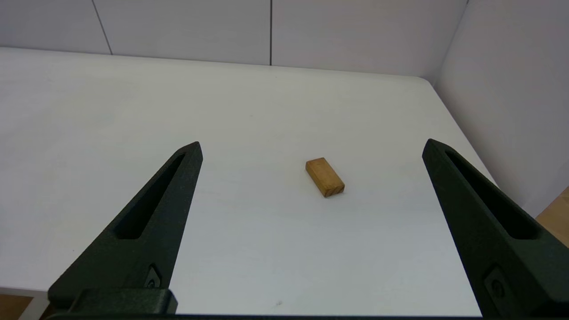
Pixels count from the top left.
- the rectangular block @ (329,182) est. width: 3.0 centimeters
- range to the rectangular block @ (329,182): 36.2 centimeters
